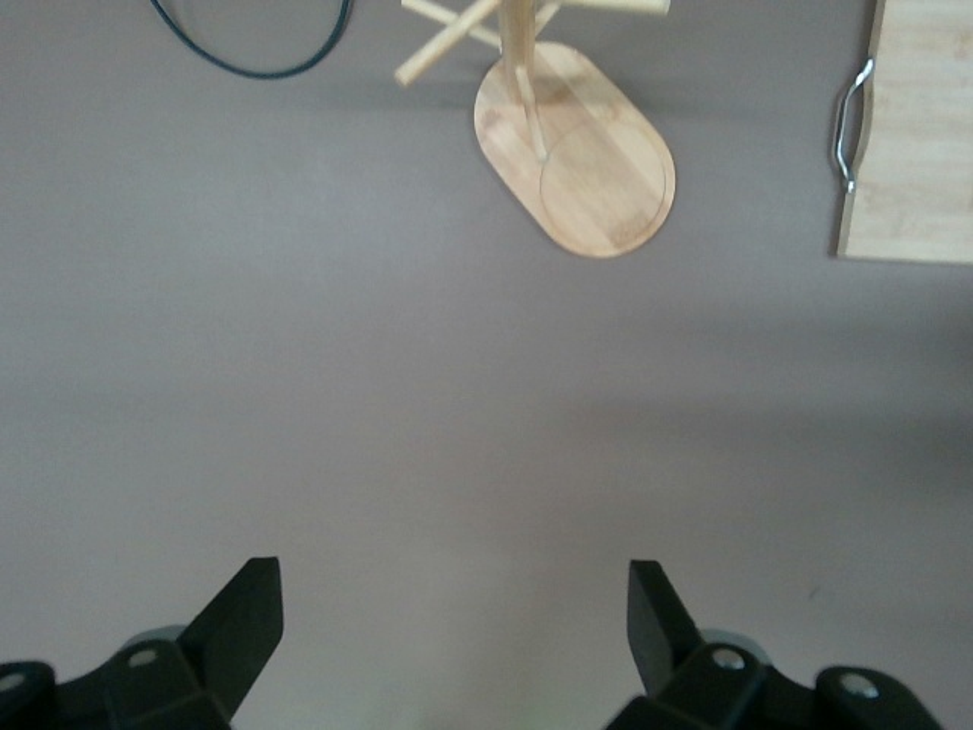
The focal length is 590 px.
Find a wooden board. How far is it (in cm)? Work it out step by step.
Pixel: (599, 193)
Edge pixels: (518, 198), (628, 102)
Apparent size = sqrt((628 - 518)^2 + (198 - 102)^2) = 146 px
Actual size: about 13.5 cm
Distance from the camera = focal length * actual size / apparent size = 590 * 13.5 / 146 = 54.6 cm
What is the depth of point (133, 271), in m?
0.611
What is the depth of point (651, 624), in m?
0.125
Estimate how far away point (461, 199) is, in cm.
58.2
